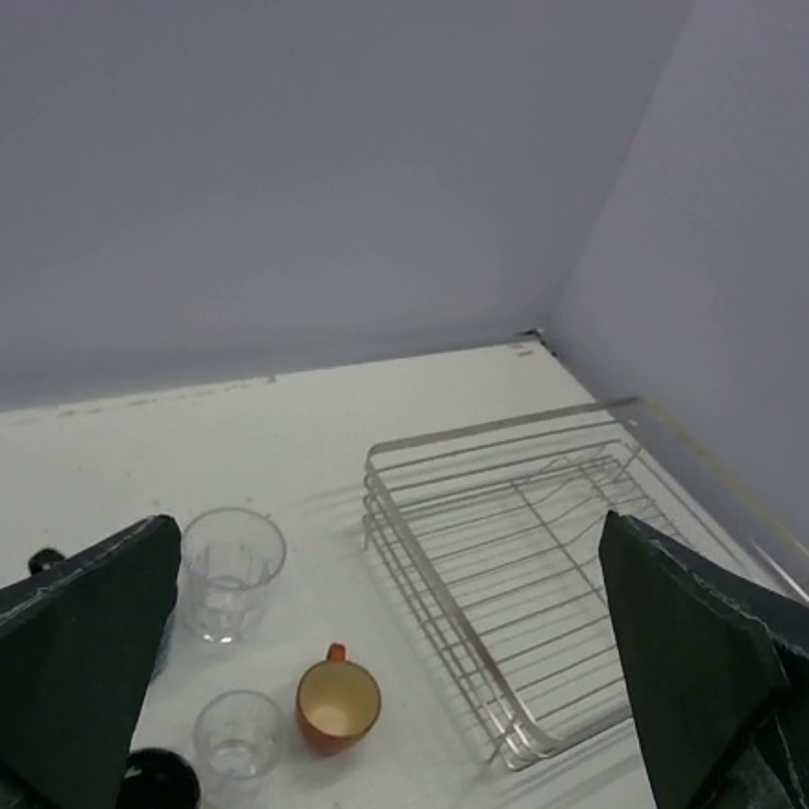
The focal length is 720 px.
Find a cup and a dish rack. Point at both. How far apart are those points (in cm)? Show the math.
Cup: pixel (340, 700), depth ~ 56.0 cm
Dish rack: pixel (482, 518), depth ~ 80.2 cm
Offset in the image plane ~ 17.7 cm
Depth offset = 80.2 - 56.0 = 24.2 cm
Total distance = sqrt(offset in the image plane**2 + depth offset**2) = sqrt(17.7**2 + 24.2**2) = 30.0 cm
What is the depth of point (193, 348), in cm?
82.6
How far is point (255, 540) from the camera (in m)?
0.610
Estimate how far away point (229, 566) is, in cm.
62.8
